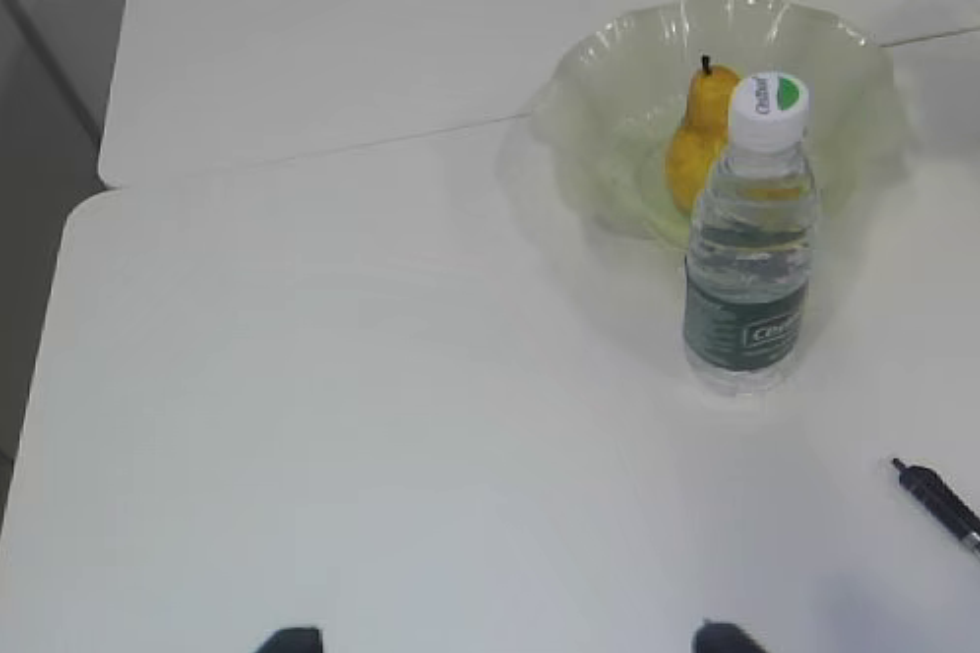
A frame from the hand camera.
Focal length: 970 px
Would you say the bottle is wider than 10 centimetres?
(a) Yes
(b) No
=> b
